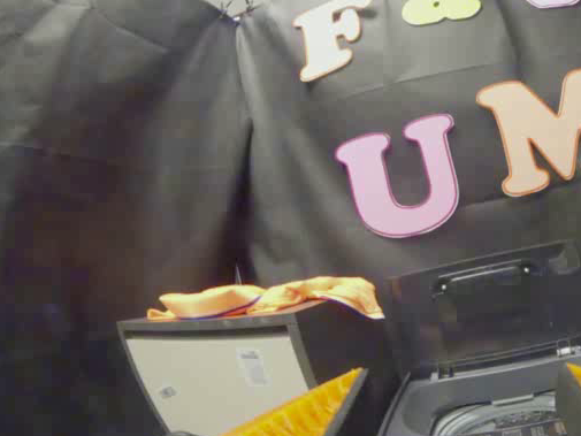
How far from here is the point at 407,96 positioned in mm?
940

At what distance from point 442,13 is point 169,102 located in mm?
920

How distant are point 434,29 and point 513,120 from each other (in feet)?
1.435

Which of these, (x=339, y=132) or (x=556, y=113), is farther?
(x=339, y=132)

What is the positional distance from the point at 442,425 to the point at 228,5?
1925 mm

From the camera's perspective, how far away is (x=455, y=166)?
851 mm

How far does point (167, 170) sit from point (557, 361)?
3.589 feet

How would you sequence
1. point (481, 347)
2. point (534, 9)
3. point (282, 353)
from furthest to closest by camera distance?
point (534, 9) > point (481, 347) > point (282, 353)

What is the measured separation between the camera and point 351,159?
0.991m

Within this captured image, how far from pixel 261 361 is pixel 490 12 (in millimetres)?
1164

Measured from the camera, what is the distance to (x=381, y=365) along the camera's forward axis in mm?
594

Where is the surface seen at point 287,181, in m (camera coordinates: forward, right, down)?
(1.109, -0.013, -0.120)

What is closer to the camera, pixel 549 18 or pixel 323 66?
pixel 549 18

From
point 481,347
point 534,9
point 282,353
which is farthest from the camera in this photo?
point 534,9

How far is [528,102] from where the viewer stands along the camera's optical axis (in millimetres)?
763

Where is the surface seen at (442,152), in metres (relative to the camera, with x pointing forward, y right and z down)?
(0.866, 0.368, -0.190)

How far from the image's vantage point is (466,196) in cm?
83.1

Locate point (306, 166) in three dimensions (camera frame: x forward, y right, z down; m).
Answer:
(1.070, 0.041, -0.165)

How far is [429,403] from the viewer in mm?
536

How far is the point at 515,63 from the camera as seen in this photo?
803mm

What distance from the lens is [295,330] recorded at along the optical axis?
41.0cm

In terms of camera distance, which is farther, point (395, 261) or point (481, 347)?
point (395, 261)

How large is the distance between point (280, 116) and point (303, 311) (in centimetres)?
88.5
